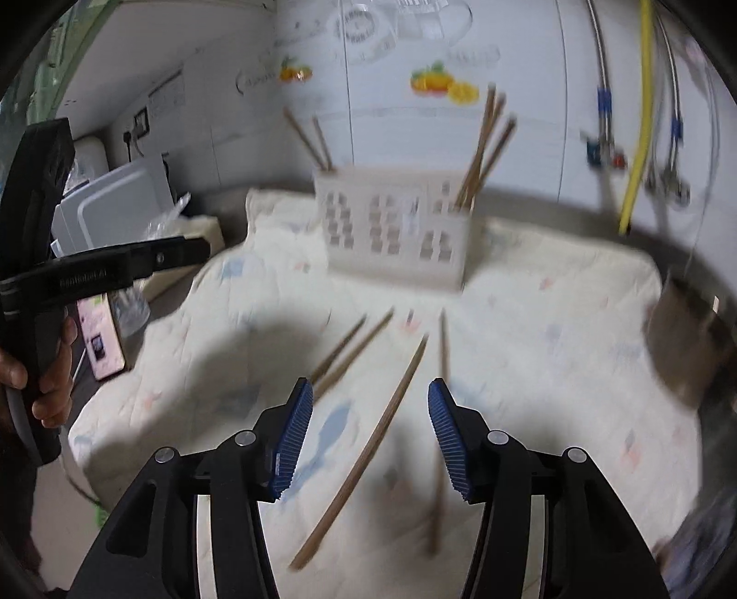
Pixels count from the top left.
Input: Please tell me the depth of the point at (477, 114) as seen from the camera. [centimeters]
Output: Maybe 30.8 cm.
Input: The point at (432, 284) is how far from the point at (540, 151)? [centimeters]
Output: roughly 26.3 cm
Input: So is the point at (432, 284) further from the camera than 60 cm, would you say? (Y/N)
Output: N
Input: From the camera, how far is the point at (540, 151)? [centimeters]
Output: About 30.4 cm.
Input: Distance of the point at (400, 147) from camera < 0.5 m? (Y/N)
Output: Y
